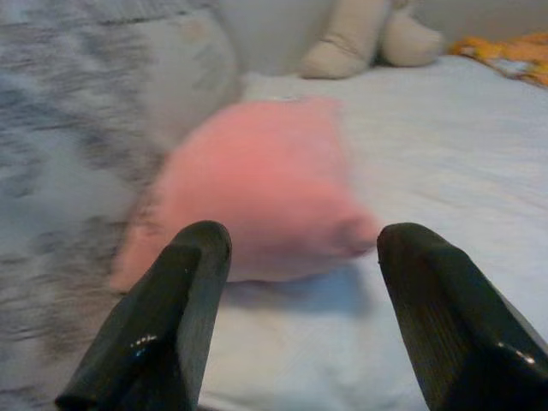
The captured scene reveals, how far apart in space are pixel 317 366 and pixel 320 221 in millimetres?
141

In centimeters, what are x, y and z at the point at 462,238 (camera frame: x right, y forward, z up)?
(22.9, 43.4, -3.9)

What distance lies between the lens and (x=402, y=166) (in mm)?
600

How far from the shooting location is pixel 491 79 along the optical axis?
37.24 inches

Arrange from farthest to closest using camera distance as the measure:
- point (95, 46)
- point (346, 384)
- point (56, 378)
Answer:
1. point (95, 46)
2. point (346, 384)
3. point (56, 378)

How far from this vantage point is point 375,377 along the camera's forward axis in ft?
1.08

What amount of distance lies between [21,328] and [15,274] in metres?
0.04

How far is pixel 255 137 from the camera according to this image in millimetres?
411

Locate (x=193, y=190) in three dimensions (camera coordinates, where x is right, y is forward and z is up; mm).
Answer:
(-85, 348, 17)

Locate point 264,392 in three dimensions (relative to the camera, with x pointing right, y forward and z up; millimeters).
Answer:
(-14, 320, -171)

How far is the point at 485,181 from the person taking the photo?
0.53 meters

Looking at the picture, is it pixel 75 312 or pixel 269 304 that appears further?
pixel 269 304

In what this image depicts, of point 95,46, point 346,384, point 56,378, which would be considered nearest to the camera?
point 56,378

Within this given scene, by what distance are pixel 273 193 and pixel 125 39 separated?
0.35 metres

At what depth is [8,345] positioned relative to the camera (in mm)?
236

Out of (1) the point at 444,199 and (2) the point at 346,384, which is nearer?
(2) the point at 346,384

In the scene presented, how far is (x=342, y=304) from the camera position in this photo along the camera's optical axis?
370 mm

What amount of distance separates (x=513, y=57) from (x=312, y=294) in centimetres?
111.3

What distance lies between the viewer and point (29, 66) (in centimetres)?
32.4

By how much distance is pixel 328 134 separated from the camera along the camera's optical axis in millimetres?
457

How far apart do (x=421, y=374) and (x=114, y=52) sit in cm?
51.5

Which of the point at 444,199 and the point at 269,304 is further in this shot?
the point at 444,199

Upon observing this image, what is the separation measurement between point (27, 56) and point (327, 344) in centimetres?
40.2
